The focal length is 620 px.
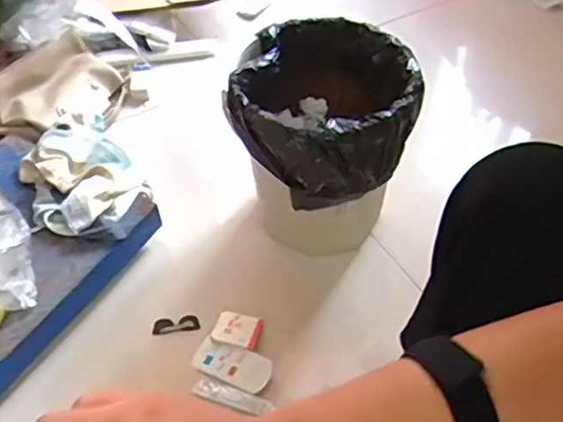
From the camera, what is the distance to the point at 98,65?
3.838 ft

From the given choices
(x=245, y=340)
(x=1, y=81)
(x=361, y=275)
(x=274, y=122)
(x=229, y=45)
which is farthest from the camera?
(x=229, y=45)

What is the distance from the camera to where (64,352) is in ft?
2.78

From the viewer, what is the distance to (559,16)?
4.221 ft

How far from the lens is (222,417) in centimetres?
30.7

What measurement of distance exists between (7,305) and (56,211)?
147 mm

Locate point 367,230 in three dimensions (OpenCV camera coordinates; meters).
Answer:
(0.129, 0.029, 0.924)

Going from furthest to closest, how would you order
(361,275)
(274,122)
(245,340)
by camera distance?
(361,275) → (245,340) → (274,122)

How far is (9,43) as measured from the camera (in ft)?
3.46

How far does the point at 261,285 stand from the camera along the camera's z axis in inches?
37.55

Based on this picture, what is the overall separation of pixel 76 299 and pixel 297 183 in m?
0.33

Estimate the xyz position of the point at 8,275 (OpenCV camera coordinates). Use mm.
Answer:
(-332, 78, 773)

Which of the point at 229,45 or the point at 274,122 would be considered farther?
the point at 229,45

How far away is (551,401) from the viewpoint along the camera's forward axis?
1.042 ft

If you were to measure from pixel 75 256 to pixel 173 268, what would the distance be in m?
0.15

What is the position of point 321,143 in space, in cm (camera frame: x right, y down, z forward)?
(4.6, -7.6, 70.2)

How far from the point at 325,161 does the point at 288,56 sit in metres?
0.26

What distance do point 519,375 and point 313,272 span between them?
2.077 ft

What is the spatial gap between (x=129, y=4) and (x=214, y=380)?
809mm

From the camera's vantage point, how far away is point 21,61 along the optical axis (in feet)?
3.52

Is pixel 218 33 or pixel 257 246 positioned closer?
pixel 257 246

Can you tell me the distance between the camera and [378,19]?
1.76 metres

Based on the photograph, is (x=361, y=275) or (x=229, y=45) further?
(x=229, y=45)
